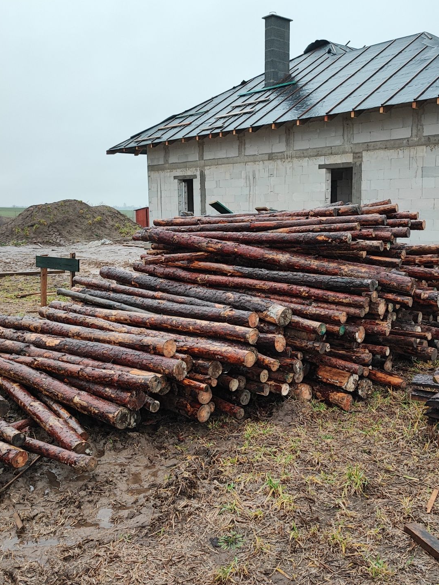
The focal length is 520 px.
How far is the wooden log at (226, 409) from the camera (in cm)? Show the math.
Edge pixels: (211, 398), (244, 415)
True span ~ 37.4 cm
Span in the image = sqrt((244 - 211)**2 + (415 - 398)**2) = 37 px
Distance = focal length * true span / span in the image = 520 * 37.4 / 37 = 525.6 cm
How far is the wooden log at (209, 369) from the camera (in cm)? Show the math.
Edge pixels: (192, 366), (222, 370)
True span ~ 29.7 cm
Span in the image = sqrt((222 - 192)**2 + (370 - 366)**2) = 30 px
Distance = focal length * true span / span in the image = 520 * 29.7 / 30 = 514.8 cm
